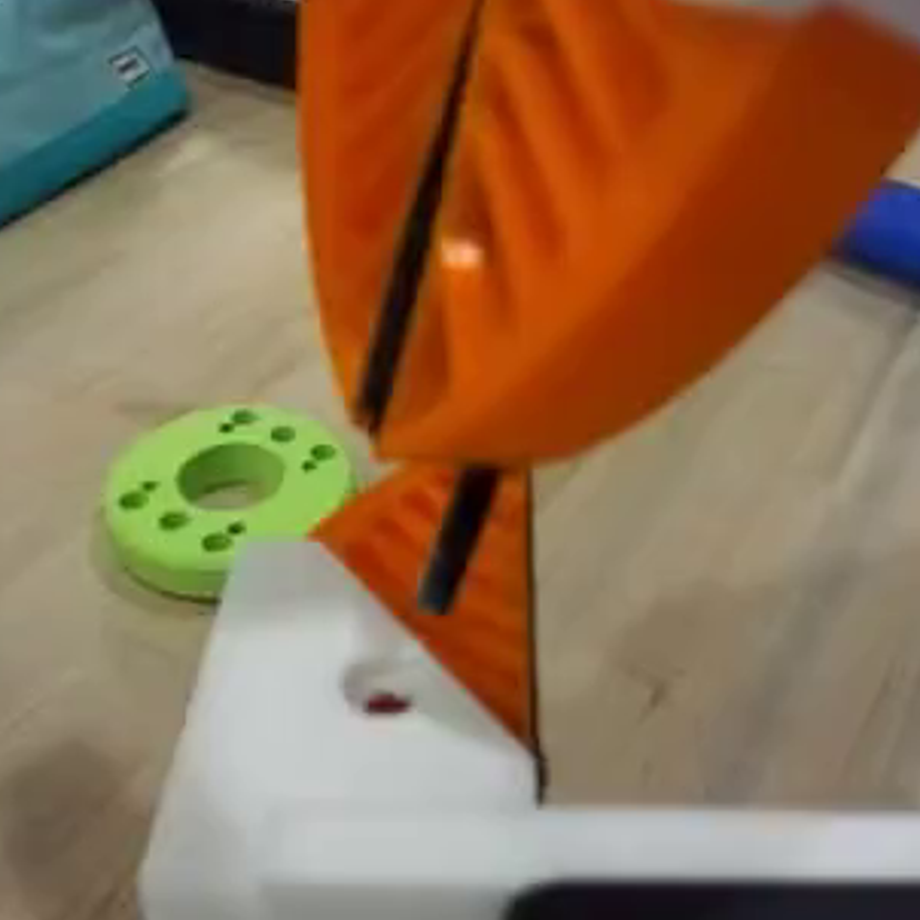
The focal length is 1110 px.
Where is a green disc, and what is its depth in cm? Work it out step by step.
Pixel: (230, 479)
Edges: (119, 559), (314, 424)
Size in the image = sqrt((314 - 119)^2 + (559 - 424)^2) = 237 px
True size ≈ 8.7 cm
Depth = focal length * true size / size in the image = 1110 * 8.7 / 237 = 40.7 cm
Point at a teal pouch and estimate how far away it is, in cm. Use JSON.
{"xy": [13, 83], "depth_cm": 57.2}
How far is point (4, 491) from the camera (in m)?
0.414
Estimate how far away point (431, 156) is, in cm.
13.4
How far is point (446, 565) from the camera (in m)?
0.144
